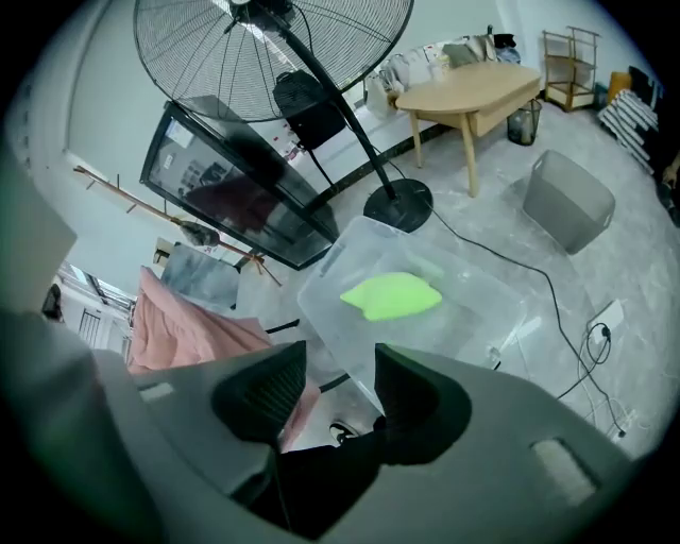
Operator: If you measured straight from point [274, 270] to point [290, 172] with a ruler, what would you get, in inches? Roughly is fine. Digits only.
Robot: 31
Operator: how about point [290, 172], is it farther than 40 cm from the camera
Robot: Yes
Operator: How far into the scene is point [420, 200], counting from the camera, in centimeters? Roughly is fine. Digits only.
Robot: 75
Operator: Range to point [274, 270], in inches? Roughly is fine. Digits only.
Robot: 51
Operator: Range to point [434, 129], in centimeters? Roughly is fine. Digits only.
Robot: 83
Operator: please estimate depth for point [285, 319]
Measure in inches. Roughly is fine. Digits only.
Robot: 41
